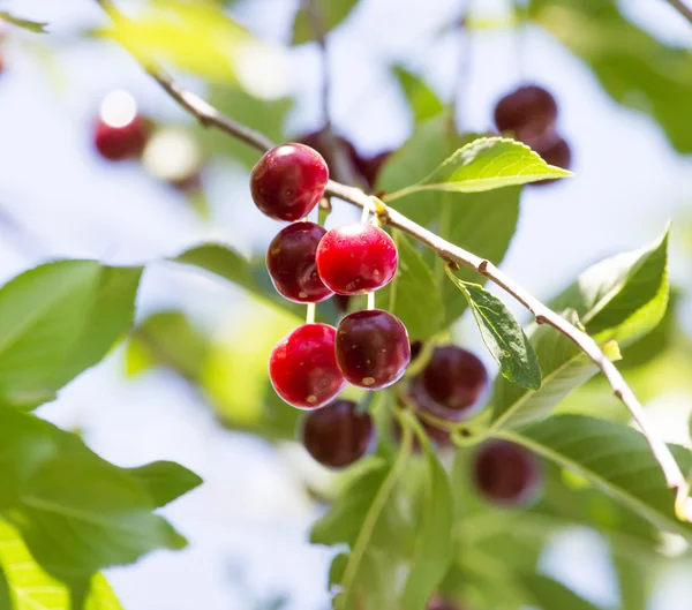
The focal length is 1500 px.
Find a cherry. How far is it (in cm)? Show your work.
Location: (306, 367)
Endpoints: (305, 408), (308, 324)
Apparent size = √((308 - 305)² + (408 - 324)²) = 84 px
True size ≈ 1.8 cm
Distance = focal length · true size / apparent size = 1500 · 1.8 / 84 = 32.1 cm
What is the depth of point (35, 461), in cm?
29.5
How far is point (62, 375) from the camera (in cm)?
32.4
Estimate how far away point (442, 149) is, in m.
0.354
